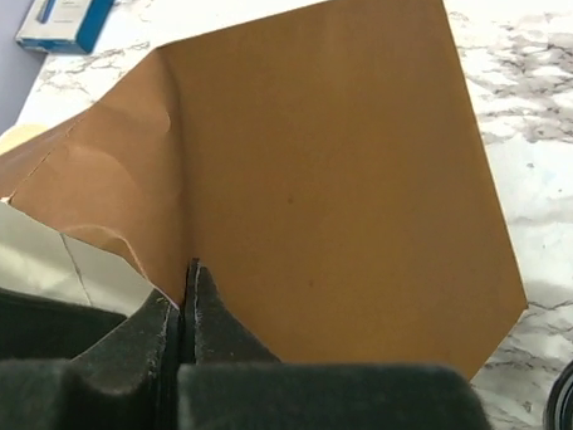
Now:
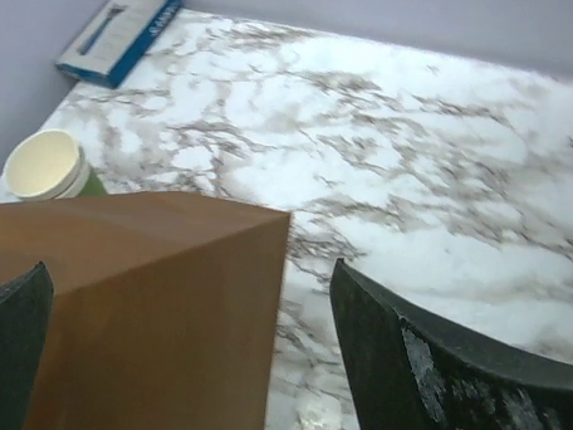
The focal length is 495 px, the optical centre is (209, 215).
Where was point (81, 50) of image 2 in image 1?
[40, 19]
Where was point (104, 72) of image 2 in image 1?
[72, 37]
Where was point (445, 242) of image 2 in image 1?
[526, 154]
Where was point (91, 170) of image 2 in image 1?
hidden
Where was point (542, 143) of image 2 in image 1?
out of view
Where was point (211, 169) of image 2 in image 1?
hidden
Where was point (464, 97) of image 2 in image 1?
out of view
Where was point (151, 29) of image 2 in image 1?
out of view
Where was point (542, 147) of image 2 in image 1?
out of view
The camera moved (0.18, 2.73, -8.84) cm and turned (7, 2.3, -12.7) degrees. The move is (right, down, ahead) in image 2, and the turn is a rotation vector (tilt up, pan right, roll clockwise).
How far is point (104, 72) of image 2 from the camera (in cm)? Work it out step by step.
In image 1: (72, 37)
Lens distortion: small
With the camera's turn undone = (72, 37) rotated by (-7, -2.3, 12.7) degrees = (91, 74)
Parallax in x = 91 − 104 = -13 px
Pixels from centre = 91 − 209 = -118 px
Depth = (focal length × move right − pixels from centre × move ahead) ÷ parallax = (495 × 0.18 − (-118) × (-8.84)) ÷ (-13) = (89.1 − 1043.12) ÷ (-13) = -954.02 ÷ (-13) = 73.4 cm
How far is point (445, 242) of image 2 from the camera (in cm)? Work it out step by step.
In image 1: (526, 154)
Lens distortion: small
With the camera's turn undone = (526, 154) rotated by (-7, -2.3, 12.7) degrees = (498, 282)
Parallax in x = 498 − 445 = 53 px
Pixels from centre = 498 − 209 = 289 px
Depth = (focal length × move right − pixels from centre × move ahead) ÷ parallax = (495 × 0.18 − 289 × (-8.84)) ÷ 53 = (89.1 − (-2554.76)) ÷ 53 = 2643.86 ÷ 53 = 49.9 cm
